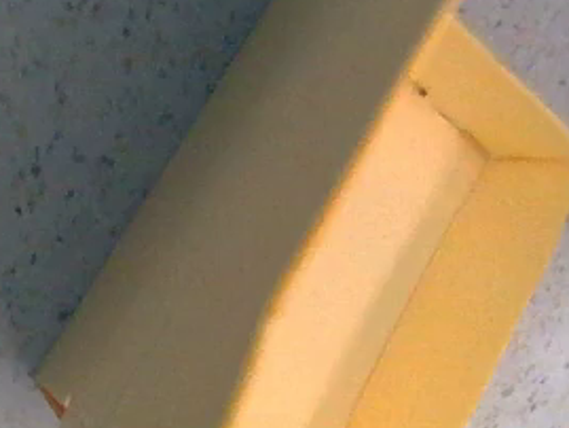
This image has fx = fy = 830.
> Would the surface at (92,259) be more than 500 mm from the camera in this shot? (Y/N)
N
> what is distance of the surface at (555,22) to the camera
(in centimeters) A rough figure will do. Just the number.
32
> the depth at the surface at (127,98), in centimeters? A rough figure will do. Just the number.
23
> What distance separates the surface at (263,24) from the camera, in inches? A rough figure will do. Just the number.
10
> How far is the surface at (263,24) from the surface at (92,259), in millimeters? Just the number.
86
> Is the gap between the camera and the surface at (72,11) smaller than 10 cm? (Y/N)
N
